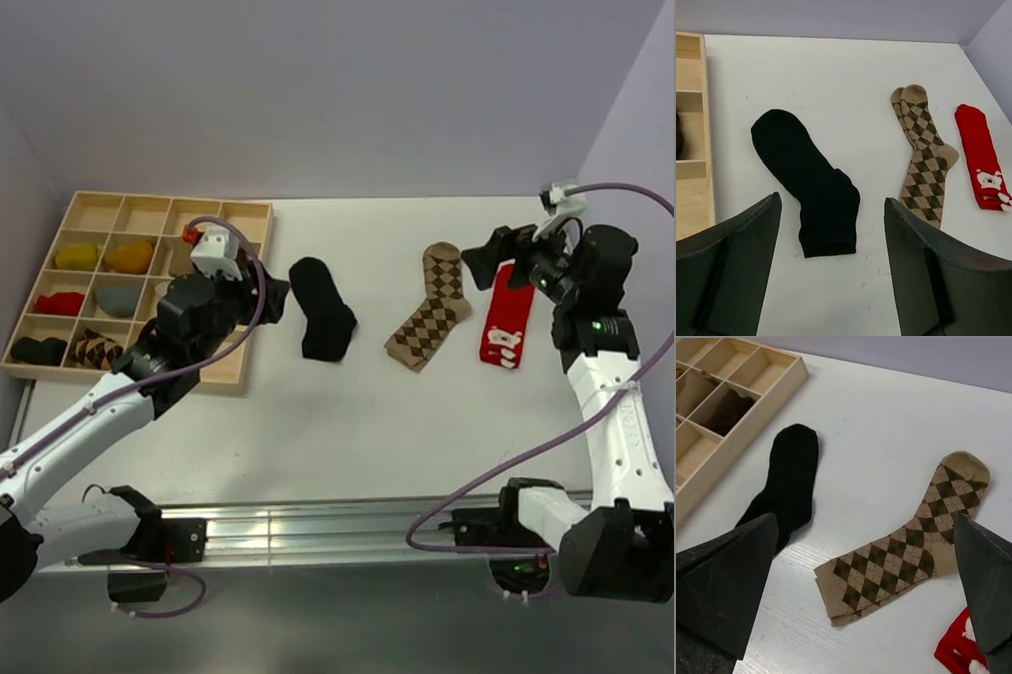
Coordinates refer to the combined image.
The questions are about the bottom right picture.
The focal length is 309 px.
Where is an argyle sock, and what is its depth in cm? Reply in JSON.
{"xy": [907, 548], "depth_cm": 43.1}
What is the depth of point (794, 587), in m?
0.44
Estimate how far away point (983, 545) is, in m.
0.11
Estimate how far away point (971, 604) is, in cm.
12.4
